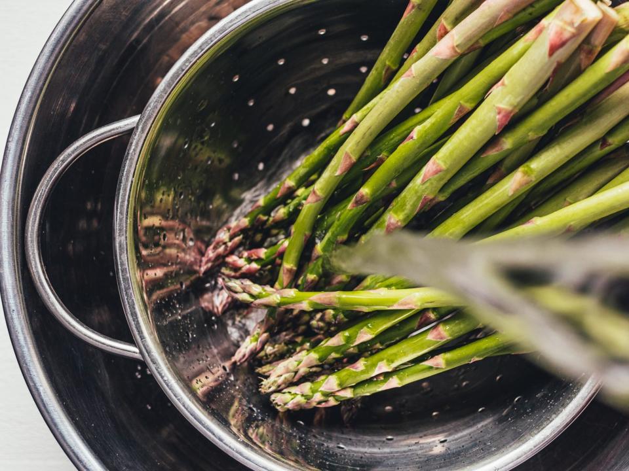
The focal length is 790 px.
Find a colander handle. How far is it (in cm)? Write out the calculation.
Pixel: (35, 237)
Edges: (71, 145), (71, 331)
Size in pixels = 331 - 145 = 186 px
Physical size: about 8.4 cm
Depth = focal length * physical size / size in pixels = 790 * 8.4 / 186 = 35.7 cm
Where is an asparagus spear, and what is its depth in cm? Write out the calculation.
Pixel: (426, 136)
Edges: (314, 250), (546, 18)
Size in pixels = sqrt((546 - 314)^2 + (250 - 18)^2) = 328 px
Physical size: about 13.8 cm
Depth = focal length * physical size / size in pixels = 790 * 13.8 / 328 = 33.2 cm
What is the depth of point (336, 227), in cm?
37.0
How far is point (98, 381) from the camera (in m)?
0.39
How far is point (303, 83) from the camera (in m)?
0.42
